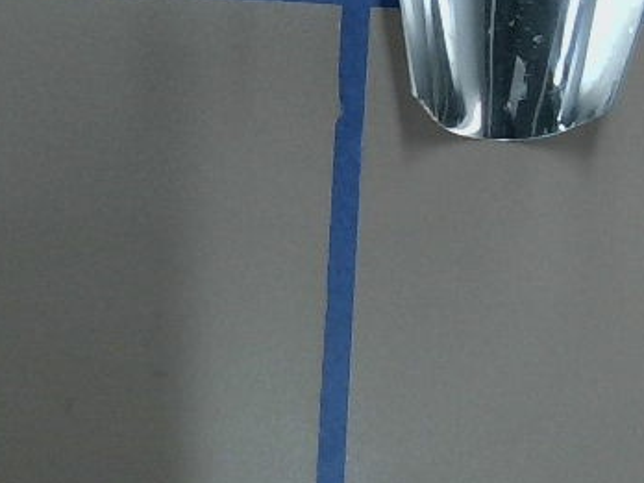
> How far away does point 43,219 sit from the point where this was shot? I need it in centimetres.
30.4 cm
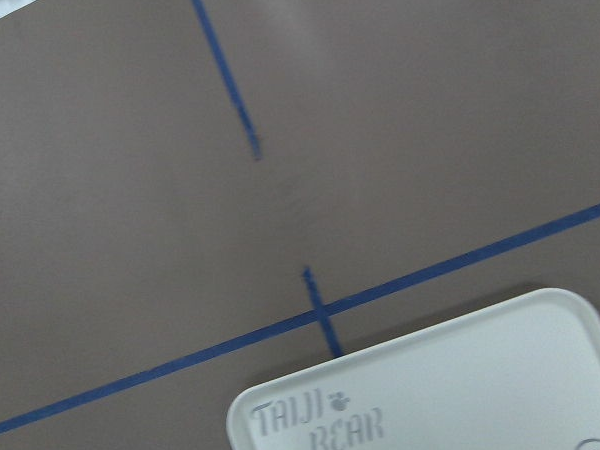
> How far away does point 360,167 sit from the point where this was shot? I need it in centimetres.
40.1 cm
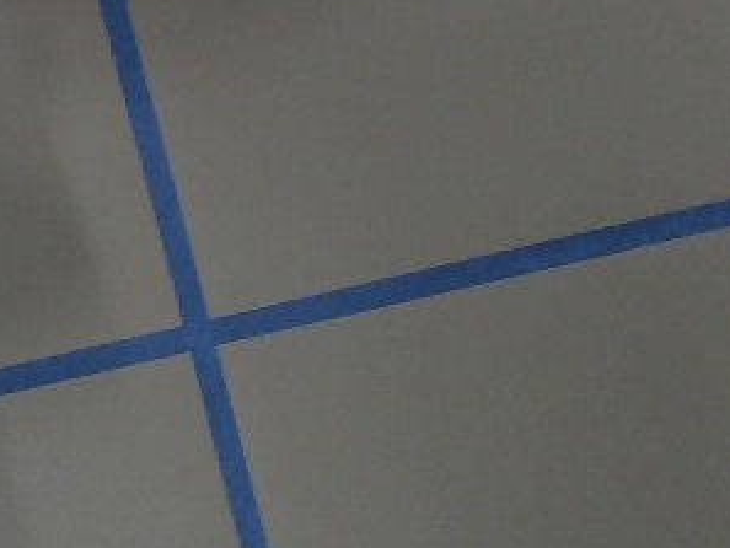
> How far away does point 232,514 sit from the point where this was shot? I need it in centimetres.
41.2 cm
